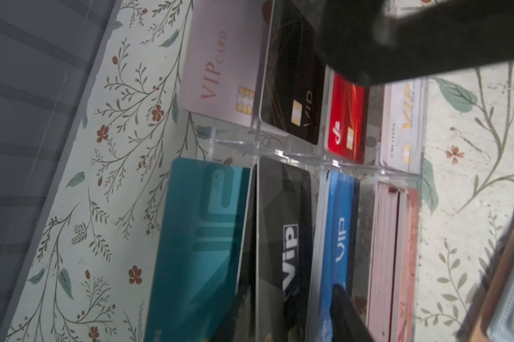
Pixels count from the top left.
Q: Across and up/down, how far is the black VIP credit card at <284, 238> from where the TCP is pointing? Measure in cm.
A: Go 0.1 centimeters to the left and 0.6 centimeters up.
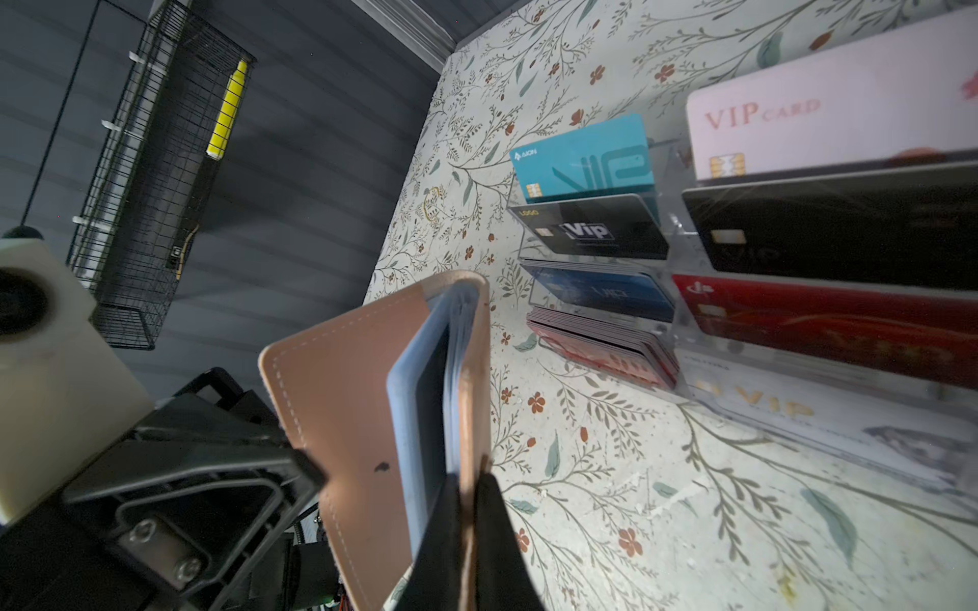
Q: Across and up/down, how far is the black VIP credit card at <606, 225> from where the TCP is pointing? Measure in cm.
A: Go 7.5 centimeters to the right and 3.7 centimeters up.
